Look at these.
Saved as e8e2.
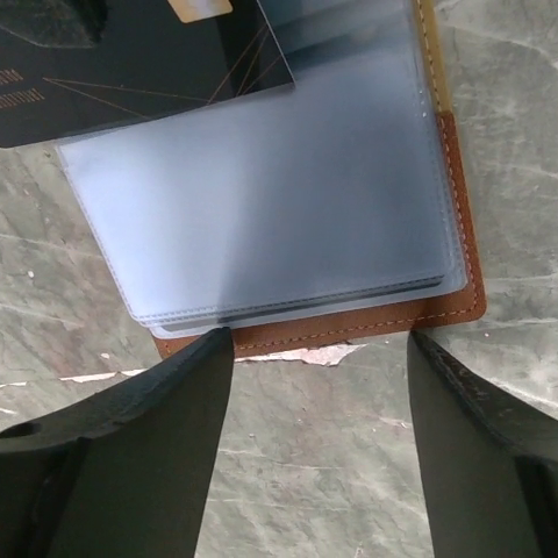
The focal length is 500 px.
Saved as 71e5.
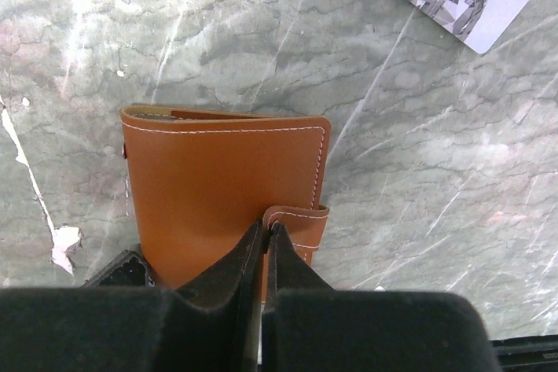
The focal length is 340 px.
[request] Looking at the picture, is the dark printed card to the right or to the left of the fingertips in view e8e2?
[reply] left
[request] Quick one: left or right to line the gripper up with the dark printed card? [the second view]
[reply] right
